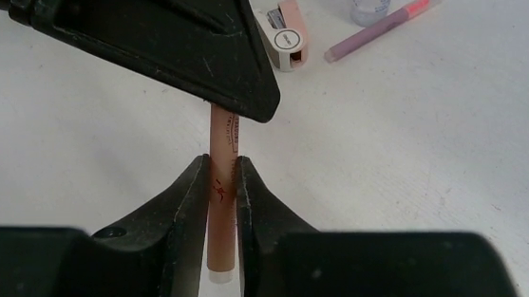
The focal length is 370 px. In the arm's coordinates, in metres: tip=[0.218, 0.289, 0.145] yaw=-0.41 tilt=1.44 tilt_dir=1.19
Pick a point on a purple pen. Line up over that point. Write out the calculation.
Purple pen: at (429, 0)
Where the gripper would land: (222, 166)
Gap right in the image ≈ 0.155 m
Gap up in the image ≈ 0.199 m
Image right, in the arm's axes = (cos(yaw), sin(yaw)) = (cos(-0.41), sin(-0.41)) = (0.917, -0.399)
Image up, in the arm's axes = (-sin(yaw), cos(yaw)) = (0.399, 0.917)
Move = gap right × image right + gap up × image up = 0.155 × (0.917, -0.399) + 0.199 × (0.399, 0.917) = (0.222, 0.121) m
Goal = tip + move = (0.218, 0.289) + (0.222, 0.121) = (0.440, 0.410) m
Distance to move = √(0.222² + 0.121²) = 0.253 m
Lined up before moving (within 0.02 m)? 0.253 ≥ 0.02, so no
